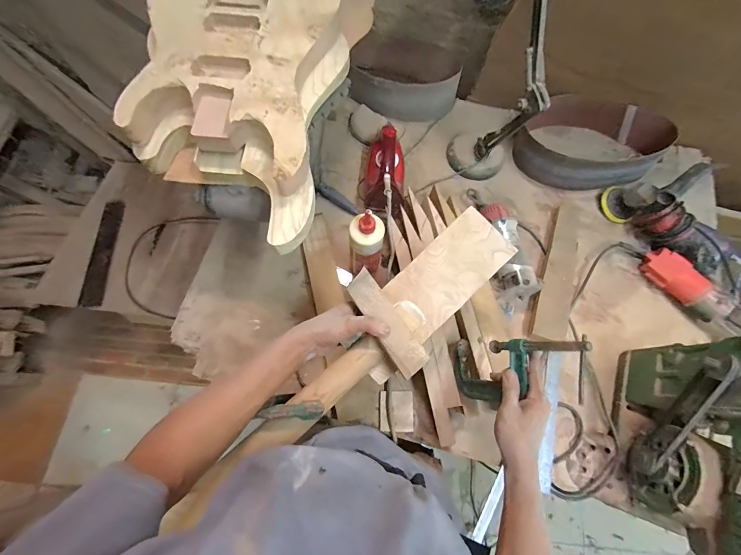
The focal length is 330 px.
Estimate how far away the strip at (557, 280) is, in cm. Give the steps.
Opposite edges: (570, 203), (547, 339)
Actual span ≈ 31.1 cm
Span in pixels = sqrt((570 - 547)^2 + (339 - 203)^2) = 138 px
Distance = focal length * actual span / span in pixels = 330 * 31.1 / 138 = 74.4 cm
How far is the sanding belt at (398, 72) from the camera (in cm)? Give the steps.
Opposite edges: (348, 76), (460, 76)
Actual span ≈ 30.6 cm
Span in pixels = 460 - 348 = 112 px
Distance = focal length * actual span / span in pixels = 330 * 30.6 / 112 = 90.2 cm
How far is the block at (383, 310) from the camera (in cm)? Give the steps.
Opposite edges: (352, 279), (419, 369)
Actual span ≈ 16.4 cm
Span in pixels = sqrt((419 - 352)^2 + (369 - 279)^2) = 112 px
Distance = focal length * actual span / span in pixels = 330 * 16.4 / 112 = 48.3 cm
